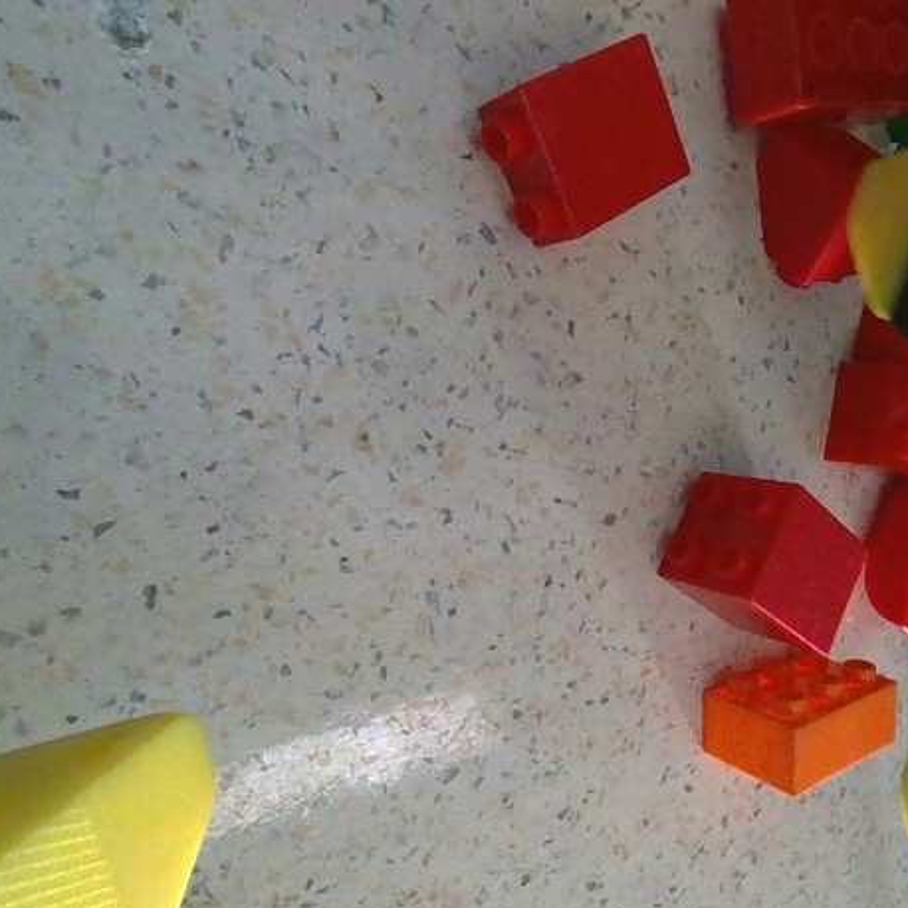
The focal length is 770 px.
In the photo, does the lone red brick located at <585, 141> lie right or left of the orange brick located at <797, 724>? Answer: left
Judging by the image, which way, down or up, should the orange brick located at <797, 724> go to reach the lone red brick located at <585, 141>? Answer: up
Does the red cube located at <760, 562> measure under 6cm across? (yes/no) Answer: yes
